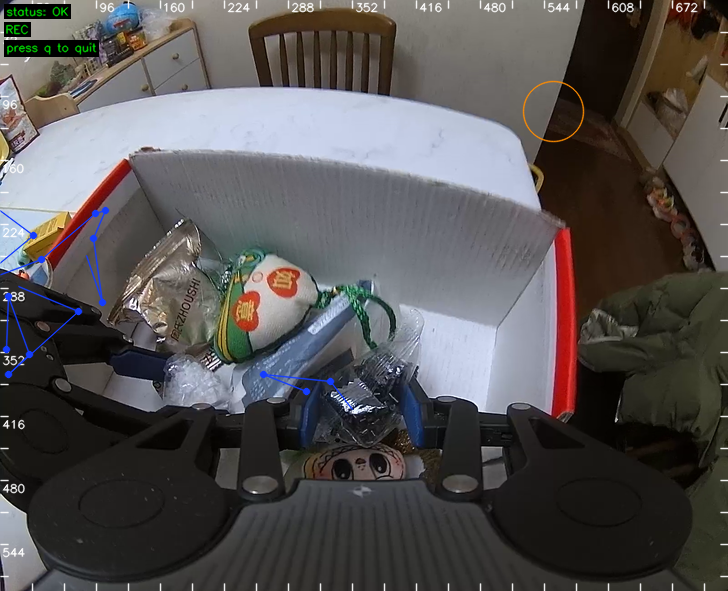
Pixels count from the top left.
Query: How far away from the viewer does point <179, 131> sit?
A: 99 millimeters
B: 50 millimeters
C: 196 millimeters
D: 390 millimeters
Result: D
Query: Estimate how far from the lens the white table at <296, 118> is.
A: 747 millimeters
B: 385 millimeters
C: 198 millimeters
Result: B
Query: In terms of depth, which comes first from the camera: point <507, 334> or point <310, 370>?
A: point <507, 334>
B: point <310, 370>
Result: B
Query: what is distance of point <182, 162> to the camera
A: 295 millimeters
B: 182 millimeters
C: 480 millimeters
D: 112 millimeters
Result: B
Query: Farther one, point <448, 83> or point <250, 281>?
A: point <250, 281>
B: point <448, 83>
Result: B
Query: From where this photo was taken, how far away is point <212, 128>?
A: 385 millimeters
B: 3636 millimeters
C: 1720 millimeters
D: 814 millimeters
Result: A
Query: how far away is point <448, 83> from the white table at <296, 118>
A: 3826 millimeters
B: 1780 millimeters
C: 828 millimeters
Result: C
